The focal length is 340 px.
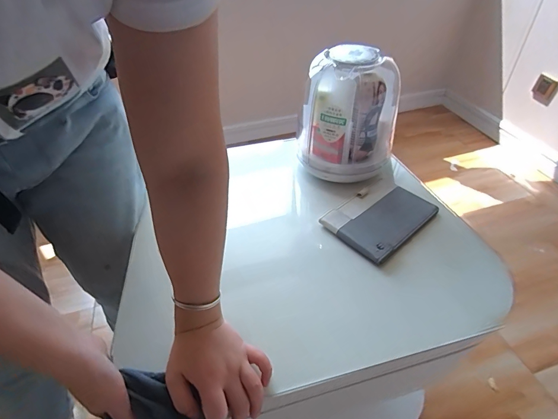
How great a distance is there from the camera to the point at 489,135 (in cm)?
154.6

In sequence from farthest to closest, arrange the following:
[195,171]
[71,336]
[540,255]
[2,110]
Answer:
[540,255]
[71,336]
[195,171]
[2,110]

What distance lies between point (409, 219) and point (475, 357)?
0.584 metres

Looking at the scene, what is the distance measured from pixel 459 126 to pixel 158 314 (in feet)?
5.144

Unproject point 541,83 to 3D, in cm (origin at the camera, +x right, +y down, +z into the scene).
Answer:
(98.8, -47.4, 126.5)

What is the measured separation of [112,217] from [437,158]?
139.5 cm

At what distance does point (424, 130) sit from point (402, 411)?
1353mm

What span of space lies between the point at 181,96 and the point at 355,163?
405 mm

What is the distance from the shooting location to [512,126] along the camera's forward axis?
1459mm

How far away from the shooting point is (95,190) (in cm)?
52.8

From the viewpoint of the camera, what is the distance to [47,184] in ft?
1.639

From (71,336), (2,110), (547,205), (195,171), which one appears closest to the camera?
(2,110)

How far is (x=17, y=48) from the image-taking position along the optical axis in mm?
205

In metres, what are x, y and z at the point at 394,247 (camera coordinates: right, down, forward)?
(0.184, 0.061, 0.535)

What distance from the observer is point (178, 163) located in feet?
1.012

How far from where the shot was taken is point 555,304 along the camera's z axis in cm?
107.6

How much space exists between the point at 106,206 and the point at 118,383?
0.278 metres

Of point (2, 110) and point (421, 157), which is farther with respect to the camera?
point (421, 157)

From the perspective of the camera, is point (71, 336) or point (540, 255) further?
point (540, 255)

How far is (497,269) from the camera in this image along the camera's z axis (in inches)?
19.41

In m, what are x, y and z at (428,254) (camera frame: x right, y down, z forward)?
(0.263, 0.079, 0.592)

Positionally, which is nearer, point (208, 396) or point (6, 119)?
point (6, 119)

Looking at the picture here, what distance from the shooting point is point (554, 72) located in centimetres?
119.4
